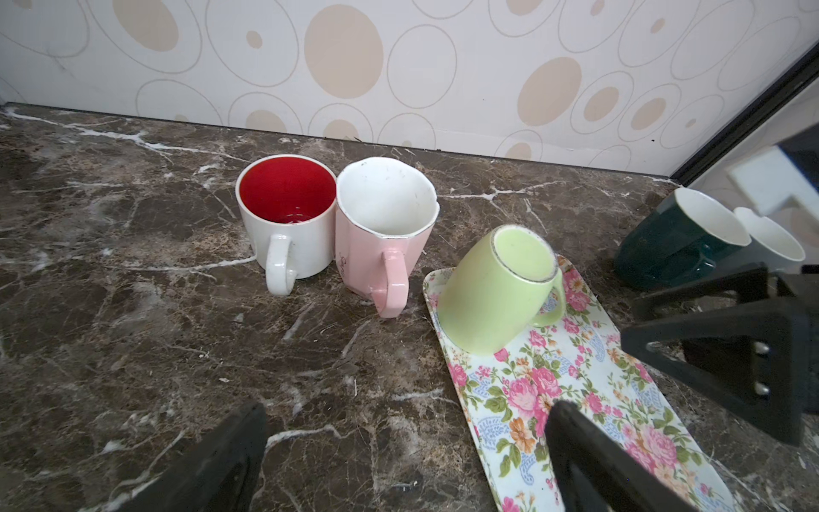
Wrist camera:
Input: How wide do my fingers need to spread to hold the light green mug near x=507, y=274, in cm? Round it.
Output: 8 centimeters
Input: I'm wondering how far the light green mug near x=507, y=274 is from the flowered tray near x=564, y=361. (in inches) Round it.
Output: 6 inches
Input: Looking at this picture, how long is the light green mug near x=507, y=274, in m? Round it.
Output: 0.12 meters
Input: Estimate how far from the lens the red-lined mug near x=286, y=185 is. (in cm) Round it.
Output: 29 centimeters
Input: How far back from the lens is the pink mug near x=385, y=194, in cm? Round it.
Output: 26 centimeters
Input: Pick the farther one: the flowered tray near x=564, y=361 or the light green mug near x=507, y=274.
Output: the flowered tray
